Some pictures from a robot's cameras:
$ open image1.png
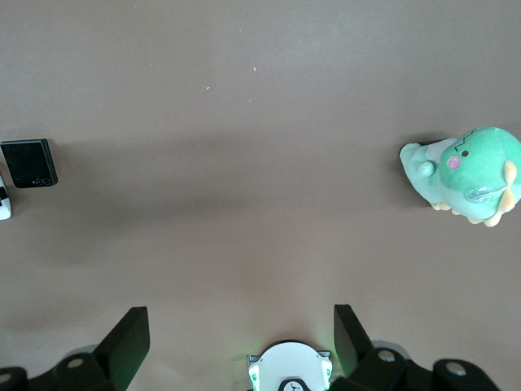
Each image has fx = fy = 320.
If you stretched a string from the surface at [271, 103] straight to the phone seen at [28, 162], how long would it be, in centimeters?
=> 43.7 centimetres
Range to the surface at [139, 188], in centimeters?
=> 57.9 centimetres
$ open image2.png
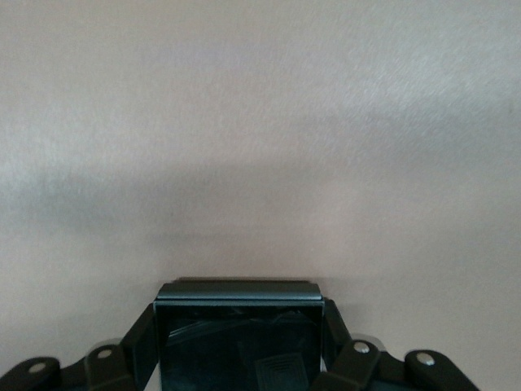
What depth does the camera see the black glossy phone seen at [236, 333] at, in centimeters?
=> 13.3 centimetres
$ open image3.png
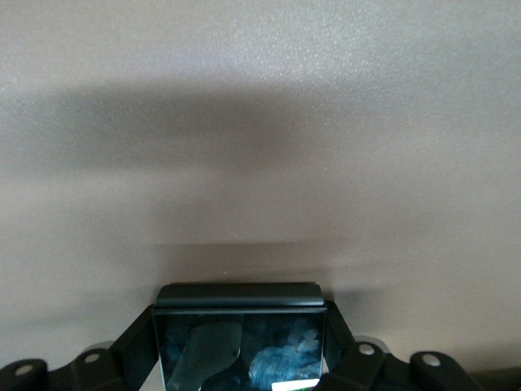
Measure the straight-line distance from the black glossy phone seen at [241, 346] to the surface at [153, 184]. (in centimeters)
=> 7.7 centimetres
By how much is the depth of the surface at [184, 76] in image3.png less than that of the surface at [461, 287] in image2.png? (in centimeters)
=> 3.3 centimetres
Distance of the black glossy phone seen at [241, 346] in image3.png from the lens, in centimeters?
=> 13.4 centimetres
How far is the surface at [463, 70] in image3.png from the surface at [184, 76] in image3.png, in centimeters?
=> 9.9 centimetres
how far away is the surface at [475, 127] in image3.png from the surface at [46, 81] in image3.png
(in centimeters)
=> 15.7 centimetres
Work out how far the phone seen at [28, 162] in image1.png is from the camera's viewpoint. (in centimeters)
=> 54.6 centimetres
